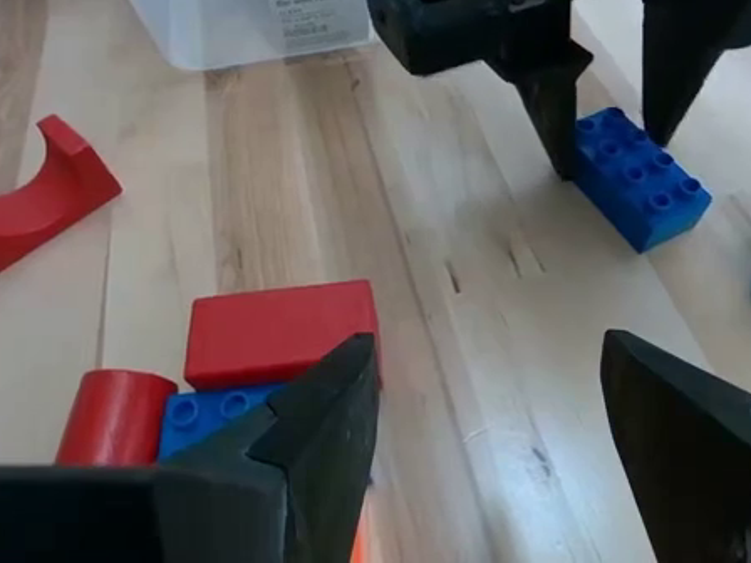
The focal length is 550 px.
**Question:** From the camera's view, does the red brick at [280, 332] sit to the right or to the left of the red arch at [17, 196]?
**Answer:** Right

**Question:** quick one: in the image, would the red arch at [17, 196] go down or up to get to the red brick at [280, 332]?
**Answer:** Down

